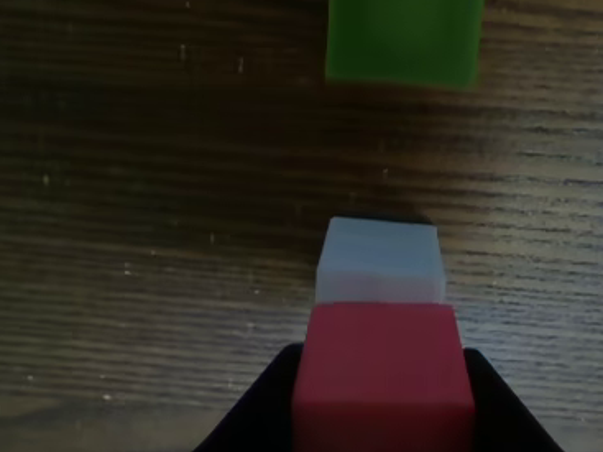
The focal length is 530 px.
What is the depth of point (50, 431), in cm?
15.2
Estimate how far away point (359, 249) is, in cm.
11.4
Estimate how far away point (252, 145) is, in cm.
12.4
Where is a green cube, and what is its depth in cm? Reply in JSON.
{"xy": [408, 0], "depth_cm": 8.8}
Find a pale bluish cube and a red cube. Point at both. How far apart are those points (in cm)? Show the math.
Pale bluish cube: at (378, 263), depth ~ 10.8 cm
Red cube: at (385, 370), depth ~ 8.1 cm
Offset in the image plane ~ 1.2 cm
Depth offset = 10.8 - 8.1 = 2.7 cm
Straight-line distance = sqrt(offset in the image plane**2 + depth offset**2) = sqrt(1.2**2 + 2.7**2) = 3.0 cm
